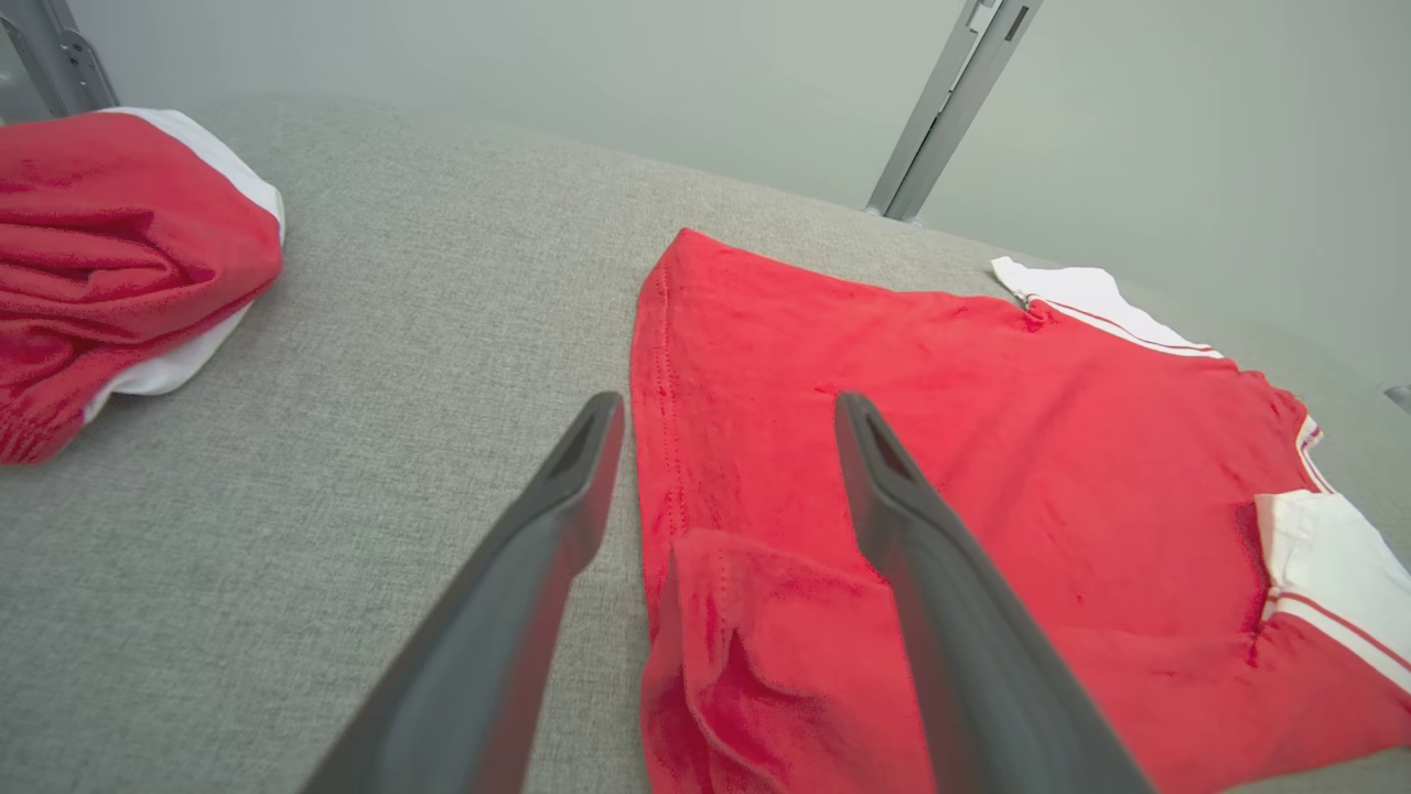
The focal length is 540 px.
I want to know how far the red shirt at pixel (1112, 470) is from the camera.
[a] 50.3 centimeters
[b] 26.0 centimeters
b
